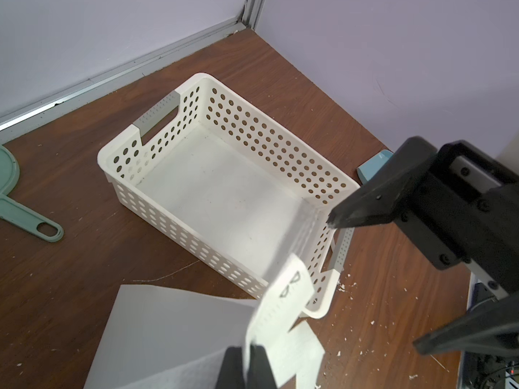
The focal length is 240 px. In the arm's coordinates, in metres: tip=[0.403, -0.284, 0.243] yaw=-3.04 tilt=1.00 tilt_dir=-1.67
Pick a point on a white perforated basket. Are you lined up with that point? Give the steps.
White perforated basket: pixel (227, 183)
Spot straight below the gripper: (246, 352)
Offset right in the picture ≈ 0.036 m (measured parallel to the ground, though from here the point appears left of the landing spot)
Offset up in the picture ≈ 0.227 m
Picture right, in the arm's axes = (cos(yaw), sin(yaw)) = (cos(-3.04), sin(-3.04)) = (-0.995, -0.101)
Picture up, in the arm's axes = (-sin(yaw), cos(yaw)) = (0.101, -0.995)
Move = offset right · picture right + offset up · picture up = 0.036 · (-0.995, -0.101) + 0.227 · (0.101, -0.995) = (-0.013, -0.230) m
Goal = tip + move = (0.403, -0.284) + (-0.013, -0.230) = (0.390, -0.514) m
Distance to move = √((-0.013)² + (-0.230)²) = 0.230 m
Lined up (within 0.02 m)? 0.230 ≥ 0.02, so no
